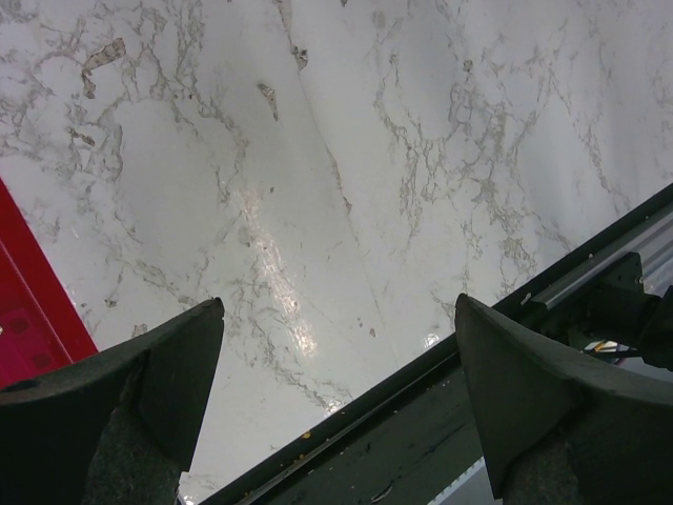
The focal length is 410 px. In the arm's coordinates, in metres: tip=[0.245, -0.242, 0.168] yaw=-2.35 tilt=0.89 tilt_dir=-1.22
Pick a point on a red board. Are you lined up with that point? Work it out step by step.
Red board: at (45, 337)
Going straight down, the gripper lands at: (235, 261)
Gap right in the image ≈ -0.111 m
Gap up in the image ≈ -0.035 m
Image right, in the arm's axes = (cos(yaw), sin(yaw)) = (cos(-2.35), sin(-2.35)) = (-0.703, -0.711)
Image up, in the arm's axes = (-sin(yaw), cos(yaw)) = (0.711, -0.703)
Move = gap right × image right + gap up × image up = -0.111 × (-0.703, -0.711) + (-0.035) × (0.711, -0.703) = (0.053, 0.104) m
Goal = tip + move = (0.245, -0.242) + (0.053, 0.104) = (0.298, -0.138) m
Length of the move = √(0.053² + 0.104²) = 0.117 m
Lined up (within 0.02 m)? 0.117 ≥ 0.02, so no
